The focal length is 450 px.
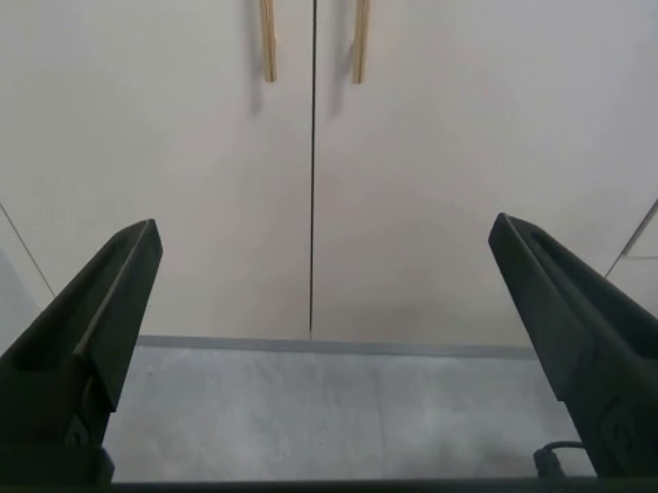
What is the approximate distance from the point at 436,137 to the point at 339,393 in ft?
1.482

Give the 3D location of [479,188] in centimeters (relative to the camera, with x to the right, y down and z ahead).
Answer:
(15.9, -6.2, 49.2)

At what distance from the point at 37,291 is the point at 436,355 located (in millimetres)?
637

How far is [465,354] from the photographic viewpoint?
2.560ft

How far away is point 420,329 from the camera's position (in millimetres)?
659

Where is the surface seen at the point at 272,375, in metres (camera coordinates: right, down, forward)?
(-0.095, 0.214, 0.737)

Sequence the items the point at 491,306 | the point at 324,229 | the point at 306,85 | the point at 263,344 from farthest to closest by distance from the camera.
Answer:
the point at 263,344
the point at 491,306
the point at 324,229
the point at 306,85

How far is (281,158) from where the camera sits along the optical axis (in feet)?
1.495

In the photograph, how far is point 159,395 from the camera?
70.8cm

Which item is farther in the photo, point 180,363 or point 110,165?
point 180,363

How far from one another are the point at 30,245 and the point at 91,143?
0.189m

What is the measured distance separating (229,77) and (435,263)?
327mm

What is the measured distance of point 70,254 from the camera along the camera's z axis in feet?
1.762

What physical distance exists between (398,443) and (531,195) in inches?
16.24

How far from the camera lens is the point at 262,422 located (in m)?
0.690

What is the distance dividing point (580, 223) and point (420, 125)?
241 mm

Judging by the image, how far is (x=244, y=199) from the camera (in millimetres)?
487

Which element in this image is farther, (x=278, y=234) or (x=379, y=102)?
(x=278, y=234)

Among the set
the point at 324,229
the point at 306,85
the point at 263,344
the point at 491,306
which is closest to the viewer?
the point at 306,85

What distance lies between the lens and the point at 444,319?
2.120ft

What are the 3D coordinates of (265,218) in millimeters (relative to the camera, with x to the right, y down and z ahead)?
(-73, -32, 508)

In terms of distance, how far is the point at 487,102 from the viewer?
42.6 centimetres

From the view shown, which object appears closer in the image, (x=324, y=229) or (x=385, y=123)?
(x=385, y=123)
